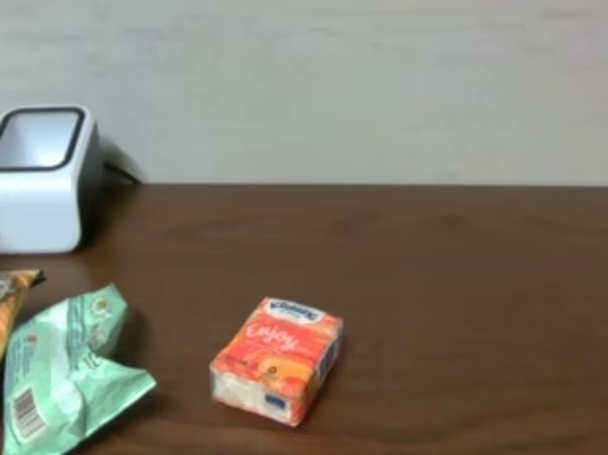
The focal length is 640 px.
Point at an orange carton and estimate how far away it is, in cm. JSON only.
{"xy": [271, 365], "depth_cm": 33.2}
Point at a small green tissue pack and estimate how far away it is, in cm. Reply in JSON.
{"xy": [71, 387], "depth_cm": 31.0}
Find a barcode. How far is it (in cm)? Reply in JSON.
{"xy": [28, 422], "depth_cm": 31.0}
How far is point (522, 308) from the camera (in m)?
0.421
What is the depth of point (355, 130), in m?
0.582
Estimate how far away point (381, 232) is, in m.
0.522
